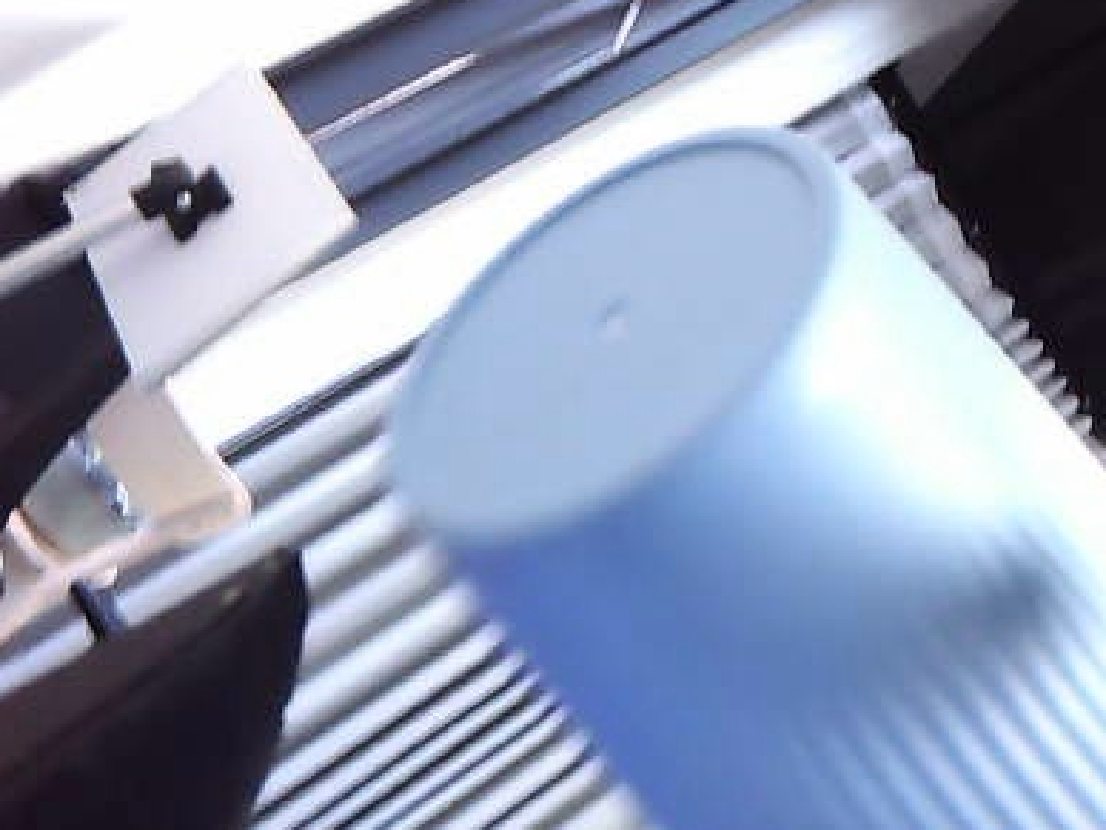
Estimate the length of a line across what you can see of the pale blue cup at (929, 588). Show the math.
True size ≈ 6.6 cm
Edge pixels: (651, 815), (1086, 460)
Size in the image = √((1086 − 651)² + (815 − 460)²) = 561 px
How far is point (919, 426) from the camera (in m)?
0.140
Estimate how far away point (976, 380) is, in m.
0.150
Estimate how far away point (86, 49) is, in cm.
119.9
